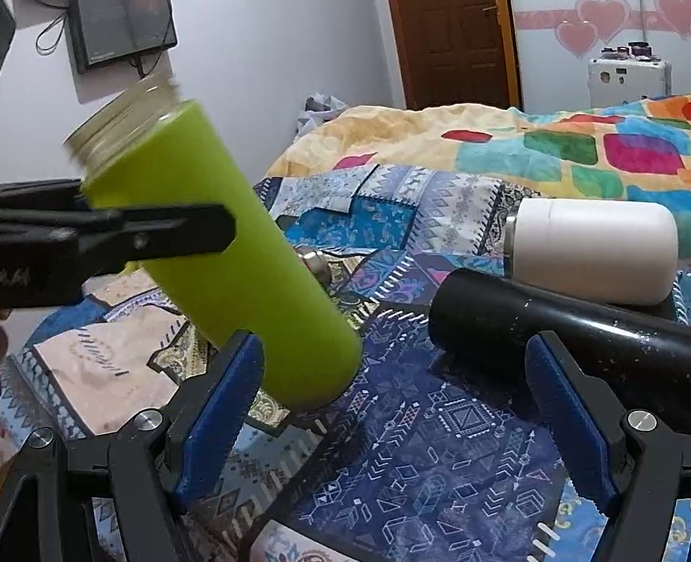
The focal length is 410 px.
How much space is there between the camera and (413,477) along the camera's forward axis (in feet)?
0.694

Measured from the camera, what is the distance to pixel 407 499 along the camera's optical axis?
200mm

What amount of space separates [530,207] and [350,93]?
2.342 metres

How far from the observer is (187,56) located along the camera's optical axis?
53.54 inches

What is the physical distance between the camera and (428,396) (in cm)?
26.3

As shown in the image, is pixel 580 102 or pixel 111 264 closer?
pixel 111 264

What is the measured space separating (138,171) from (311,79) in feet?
7.111

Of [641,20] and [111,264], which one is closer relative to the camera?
[111,264]

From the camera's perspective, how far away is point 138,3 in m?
1.041

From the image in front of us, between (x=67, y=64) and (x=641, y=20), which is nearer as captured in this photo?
(x=67, y=64)

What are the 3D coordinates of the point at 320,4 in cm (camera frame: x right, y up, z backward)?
(-18.8, 156.9, -196.8)

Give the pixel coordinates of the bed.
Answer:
(438, 458)

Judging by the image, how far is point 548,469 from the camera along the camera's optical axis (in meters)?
0.192

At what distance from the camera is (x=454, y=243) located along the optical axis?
58.3cm

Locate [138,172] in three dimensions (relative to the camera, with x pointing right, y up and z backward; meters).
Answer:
(-0.077, 0.037, -0.132)

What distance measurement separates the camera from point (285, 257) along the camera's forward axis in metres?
0.186

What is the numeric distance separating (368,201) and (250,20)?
148.8cm

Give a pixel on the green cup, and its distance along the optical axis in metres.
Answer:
(258, 286), 0.177 metres

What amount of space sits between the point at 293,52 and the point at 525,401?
2.087 meters
